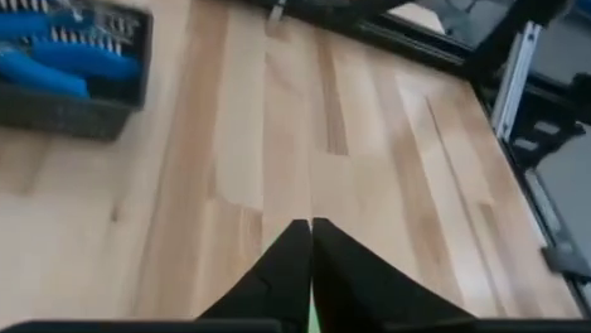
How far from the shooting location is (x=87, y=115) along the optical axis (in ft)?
0.858

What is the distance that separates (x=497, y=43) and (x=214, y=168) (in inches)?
17.77

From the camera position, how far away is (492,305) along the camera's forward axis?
1.160 feet

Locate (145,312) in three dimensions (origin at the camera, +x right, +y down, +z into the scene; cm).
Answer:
(-8.8, 8.5, 23.5)

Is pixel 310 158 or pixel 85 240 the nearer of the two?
pixel 85 240

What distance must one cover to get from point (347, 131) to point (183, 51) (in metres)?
0.180

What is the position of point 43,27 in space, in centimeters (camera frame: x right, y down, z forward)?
(-18.2, -10.1, 28.4)

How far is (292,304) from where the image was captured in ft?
0.205

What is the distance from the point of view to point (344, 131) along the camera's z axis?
1.364 ft

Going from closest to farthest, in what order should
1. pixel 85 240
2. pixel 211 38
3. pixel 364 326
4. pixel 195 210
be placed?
1. pixel 364 326
2. pixel 85 240
3. pixel 195 210
4. pixel 211 38

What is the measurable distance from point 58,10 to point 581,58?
3681 millimetres

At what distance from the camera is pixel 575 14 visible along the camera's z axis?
3.808 m

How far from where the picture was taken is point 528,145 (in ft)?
2.281

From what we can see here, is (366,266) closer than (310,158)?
Yes

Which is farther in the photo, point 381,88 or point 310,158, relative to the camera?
point 381,88

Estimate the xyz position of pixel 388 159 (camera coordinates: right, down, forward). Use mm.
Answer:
(93, -7, 418)

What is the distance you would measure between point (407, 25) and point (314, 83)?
0.727ft

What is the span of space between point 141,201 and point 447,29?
0.586 metres

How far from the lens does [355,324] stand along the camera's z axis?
0.226ft

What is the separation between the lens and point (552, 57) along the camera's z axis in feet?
9.437

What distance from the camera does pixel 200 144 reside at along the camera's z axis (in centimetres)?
32.8

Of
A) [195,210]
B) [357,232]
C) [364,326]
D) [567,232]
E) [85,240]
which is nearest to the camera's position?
[364,326]

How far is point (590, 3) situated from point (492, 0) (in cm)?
183.8
